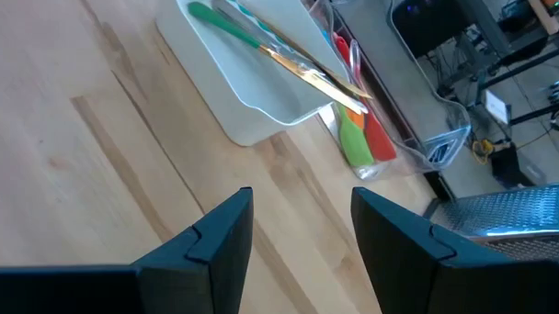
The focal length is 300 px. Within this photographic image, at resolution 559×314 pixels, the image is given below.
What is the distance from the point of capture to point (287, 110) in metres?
0.38

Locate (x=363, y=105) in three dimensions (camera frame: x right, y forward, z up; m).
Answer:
(0.096, 0.341, 0.060)

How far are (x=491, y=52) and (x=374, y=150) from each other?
2.90 meters

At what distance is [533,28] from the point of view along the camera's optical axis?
2233 mm

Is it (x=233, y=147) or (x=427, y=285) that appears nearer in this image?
(x=427, y=285)

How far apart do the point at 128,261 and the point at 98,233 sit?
0.03 m

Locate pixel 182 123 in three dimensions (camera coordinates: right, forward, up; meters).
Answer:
(-0.097, 0.299, 0.034)

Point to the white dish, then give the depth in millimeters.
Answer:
[263, 98], 363 millimeters

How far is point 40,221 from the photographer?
0.703 ft

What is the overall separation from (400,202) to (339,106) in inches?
6.82

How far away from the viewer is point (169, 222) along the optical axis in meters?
0.26

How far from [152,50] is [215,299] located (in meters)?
0.31

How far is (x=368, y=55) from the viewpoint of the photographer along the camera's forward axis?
0.50 m

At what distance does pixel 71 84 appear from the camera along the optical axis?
0.834 feet

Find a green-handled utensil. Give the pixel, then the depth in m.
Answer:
(229, 26), 0.337 m

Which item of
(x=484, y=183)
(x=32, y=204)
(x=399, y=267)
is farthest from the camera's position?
(x=484, y=183)

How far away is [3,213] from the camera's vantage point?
0.673 feet

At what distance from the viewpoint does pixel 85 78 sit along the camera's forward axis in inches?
10.32

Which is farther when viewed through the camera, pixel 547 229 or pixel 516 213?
pixel 516 213
